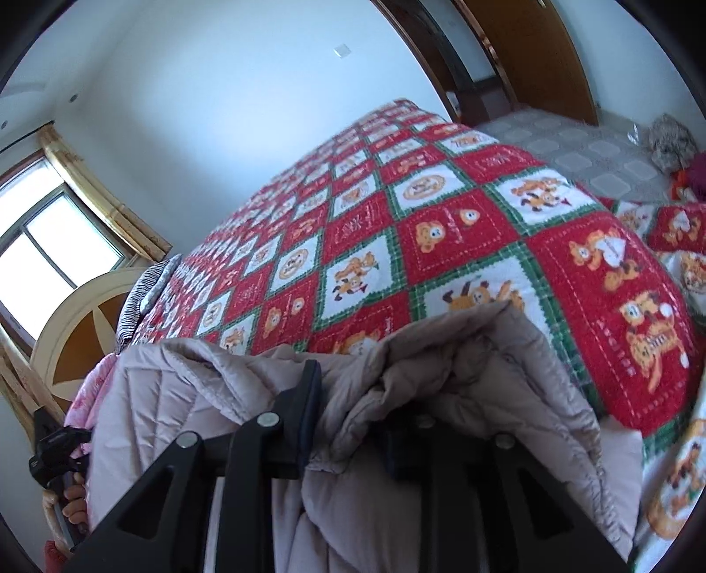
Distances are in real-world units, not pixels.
distance from the point at [463, 198] to the point at [190, 226]? -> I'd say 261.3cm.
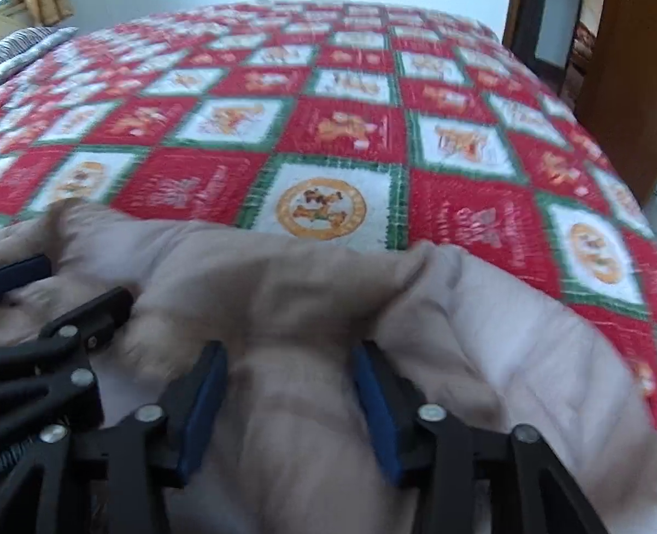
distance from the point at [486, 178] to the point at [465, 337]? -> I'd say 14.9cm.
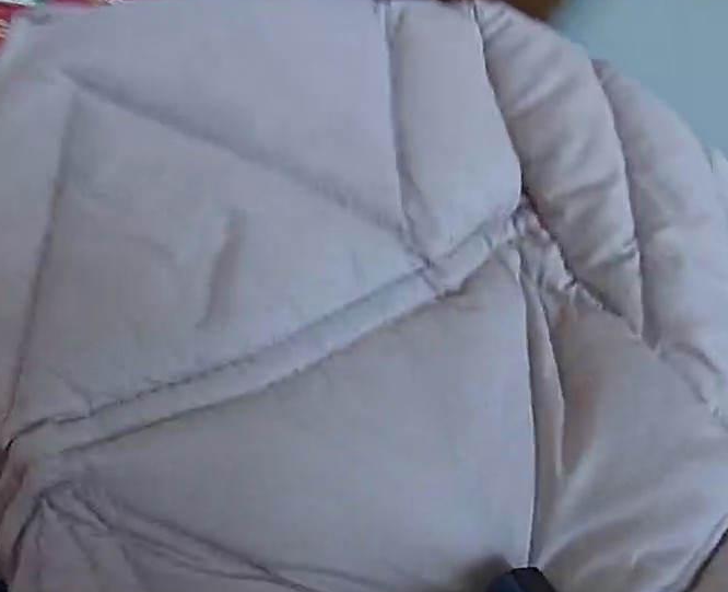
distance from the point at [276, 381] to the point at [433, 490]? -> I'd say 3.5cm.
